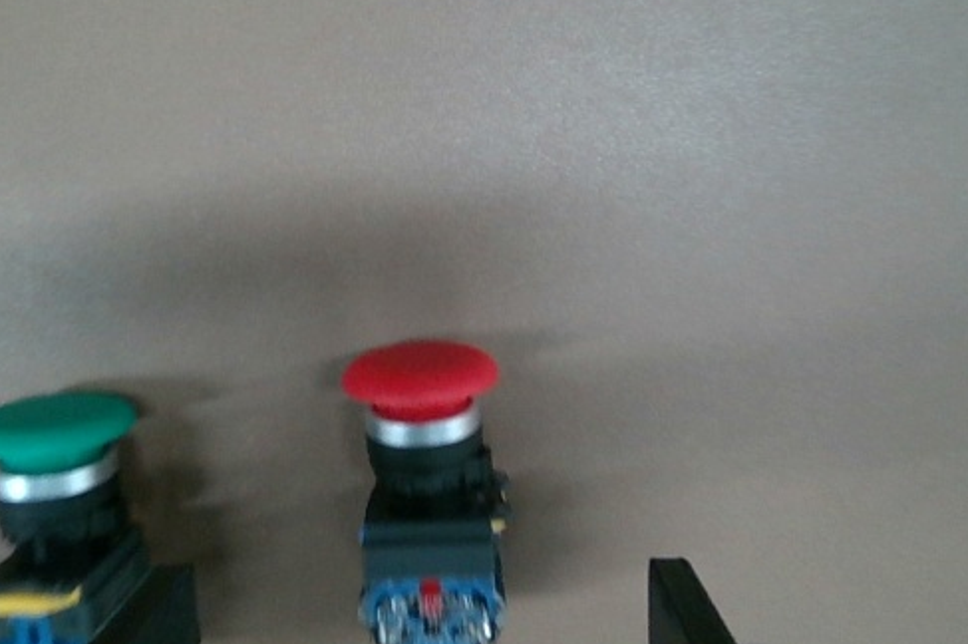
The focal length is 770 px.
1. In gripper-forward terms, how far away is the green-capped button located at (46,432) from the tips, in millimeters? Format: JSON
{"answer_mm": 27}
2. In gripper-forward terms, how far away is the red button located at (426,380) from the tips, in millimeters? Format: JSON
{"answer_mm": 28}
